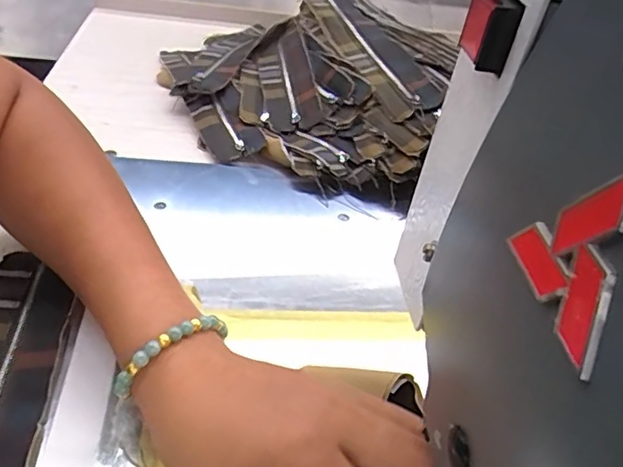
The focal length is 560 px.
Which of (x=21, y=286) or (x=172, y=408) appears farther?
(x=21, y=286)

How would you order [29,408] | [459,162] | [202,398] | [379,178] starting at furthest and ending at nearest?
1. [379,178]
2. [29,408]
3. [202,398]
4. [459,162]

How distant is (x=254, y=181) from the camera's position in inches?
18.94

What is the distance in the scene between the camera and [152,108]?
22.65 inches

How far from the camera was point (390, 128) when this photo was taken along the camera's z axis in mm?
501

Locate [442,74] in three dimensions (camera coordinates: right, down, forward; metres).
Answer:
(0.126, -0.154, 0.534)

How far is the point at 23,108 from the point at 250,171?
0.652 feet

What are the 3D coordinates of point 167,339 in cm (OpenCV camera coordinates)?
(-7.1, 5.2, 27.3)

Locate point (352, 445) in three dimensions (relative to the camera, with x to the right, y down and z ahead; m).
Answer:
(0.018, 0.090, 0.239)

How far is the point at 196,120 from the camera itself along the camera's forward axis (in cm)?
53.8

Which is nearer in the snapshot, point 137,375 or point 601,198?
point 601,198

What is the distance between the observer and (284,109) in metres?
0.55

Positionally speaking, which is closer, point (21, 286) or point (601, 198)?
point (601, 198)

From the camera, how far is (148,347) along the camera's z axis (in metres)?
0.27

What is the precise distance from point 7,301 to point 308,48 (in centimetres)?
40.4

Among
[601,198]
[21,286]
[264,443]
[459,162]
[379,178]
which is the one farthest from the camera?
[379,178]

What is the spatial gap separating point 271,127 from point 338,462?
0.35 metres

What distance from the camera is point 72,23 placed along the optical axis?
983mm

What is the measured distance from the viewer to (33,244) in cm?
33.3

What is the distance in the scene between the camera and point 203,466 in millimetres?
243

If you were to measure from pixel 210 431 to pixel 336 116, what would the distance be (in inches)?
13.42

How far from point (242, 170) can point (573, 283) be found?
40.4 cm

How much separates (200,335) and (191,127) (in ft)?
0.98
